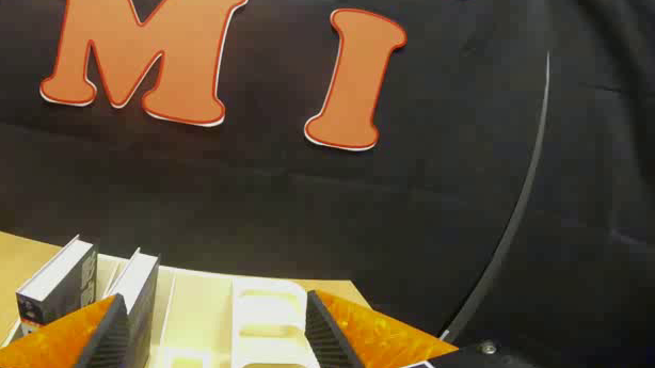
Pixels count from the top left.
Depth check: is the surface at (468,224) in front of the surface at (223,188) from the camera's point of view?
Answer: Nope.
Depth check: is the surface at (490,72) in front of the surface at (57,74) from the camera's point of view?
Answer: Nope.
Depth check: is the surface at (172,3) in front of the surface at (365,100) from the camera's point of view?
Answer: Yep.
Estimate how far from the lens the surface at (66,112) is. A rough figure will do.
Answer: 484 mm.
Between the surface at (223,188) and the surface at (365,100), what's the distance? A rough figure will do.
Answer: 331 mm.
